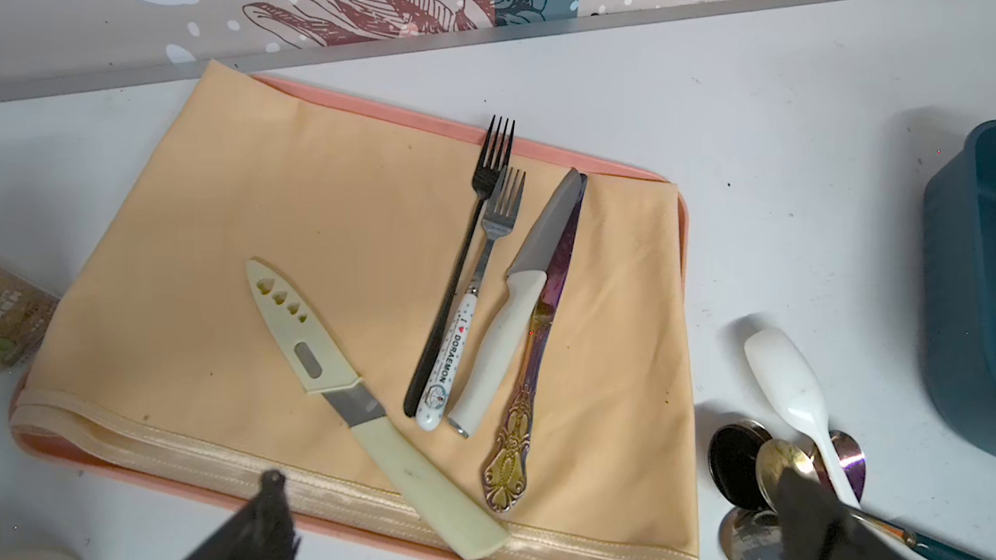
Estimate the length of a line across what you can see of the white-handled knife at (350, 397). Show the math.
True span ≈ 21.7 cm
Opposite edges: (247, 278), (488, 554)
Span in the image = √((488 - 247)² + (554 - 278)²) = 366 px
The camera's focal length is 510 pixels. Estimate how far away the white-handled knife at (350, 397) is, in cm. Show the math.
Distance = focal length · true span / span in the image = 510 · 21.7 / 366 = 30.2 cm
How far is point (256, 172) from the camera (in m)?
0.376
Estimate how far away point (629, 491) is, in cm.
29.9
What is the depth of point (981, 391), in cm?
30.9
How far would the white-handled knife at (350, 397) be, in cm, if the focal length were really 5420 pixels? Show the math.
Distance = focal length · true span / span in the image = 5420 · 21.7 / 366 = 321.3 cm
